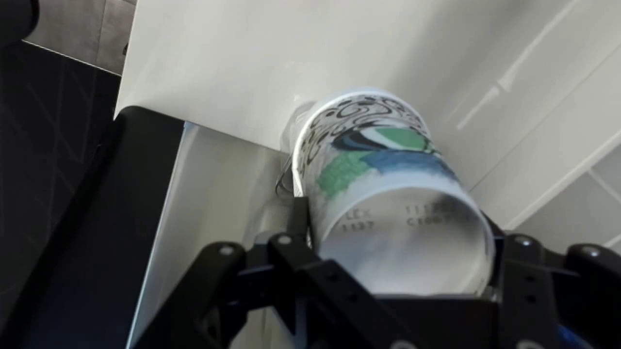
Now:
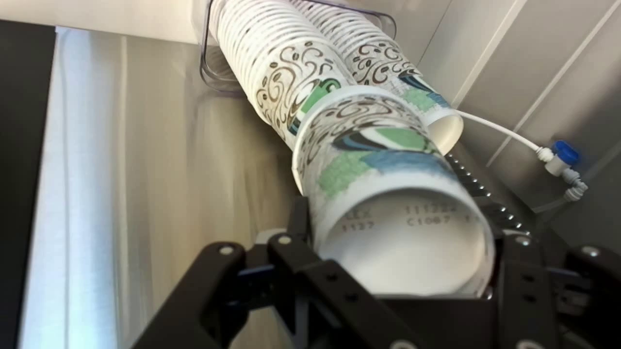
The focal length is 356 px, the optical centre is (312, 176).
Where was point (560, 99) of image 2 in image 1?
hidden
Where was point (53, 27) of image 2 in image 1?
[183, 121]
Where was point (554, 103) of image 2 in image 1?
hidden
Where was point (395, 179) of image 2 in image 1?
moved
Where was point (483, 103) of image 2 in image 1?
hidden
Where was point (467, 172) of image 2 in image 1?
hidden
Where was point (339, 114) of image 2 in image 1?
moved
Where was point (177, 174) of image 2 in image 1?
hidden
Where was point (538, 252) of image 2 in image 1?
on the gripper
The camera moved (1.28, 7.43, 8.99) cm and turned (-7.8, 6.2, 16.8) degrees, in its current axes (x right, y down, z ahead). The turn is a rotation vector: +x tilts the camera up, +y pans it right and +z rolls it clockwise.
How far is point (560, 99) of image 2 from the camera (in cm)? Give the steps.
In image 1: hidden, so can't triangulate
Depth by eye ≈ 44.8 cm
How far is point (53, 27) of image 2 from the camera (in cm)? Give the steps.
In image 1: (183, 121)
Lens distortion: small
With the camera's turn undone = (183, 121) rotated by (7.8, -6.2, -16.8) degrees = (115, 116)
Parallax in y = 116 − 27 = 89 px
Pixels from centre = 116 − 176 = -60 px
Depth = (focal length × move down − pixels from centre × move ahead) ÷ parallax = (356 × 7.43 − (-60) × 8.99) ÷ 89 = (2645.08 − (-539.4)) ÷ 89 = 3184.48 ÷ 89 = 35.8 cm
